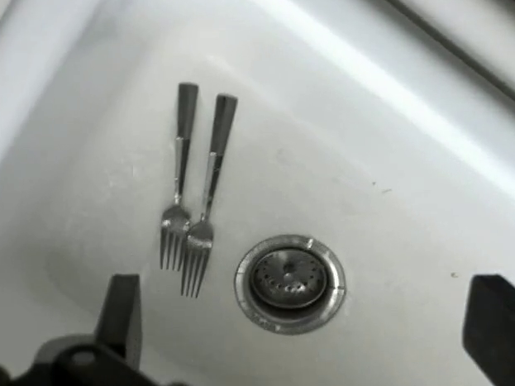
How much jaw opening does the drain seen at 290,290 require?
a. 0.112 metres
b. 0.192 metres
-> a
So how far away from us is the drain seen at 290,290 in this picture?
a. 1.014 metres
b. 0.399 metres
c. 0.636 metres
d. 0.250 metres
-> c
